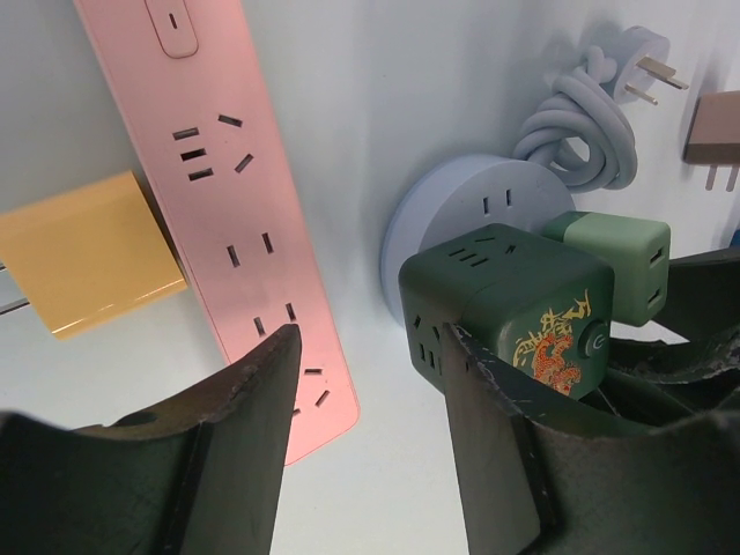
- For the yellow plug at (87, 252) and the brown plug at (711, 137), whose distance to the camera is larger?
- The brown plug
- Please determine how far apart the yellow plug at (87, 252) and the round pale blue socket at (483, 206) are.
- 152 millimeters
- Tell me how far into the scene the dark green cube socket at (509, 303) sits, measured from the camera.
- 142 millimeters
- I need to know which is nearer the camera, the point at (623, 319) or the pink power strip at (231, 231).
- The pink power strip at (231, 231)
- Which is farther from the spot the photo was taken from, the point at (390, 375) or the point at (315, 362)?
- The point at (390, 375)
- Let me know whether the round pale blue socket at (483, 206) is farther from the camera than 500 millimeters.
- No
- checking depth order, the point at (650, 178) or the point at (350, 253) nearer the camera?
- The point at (350, 253)
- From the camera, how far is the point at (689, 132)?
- 298 millimeters
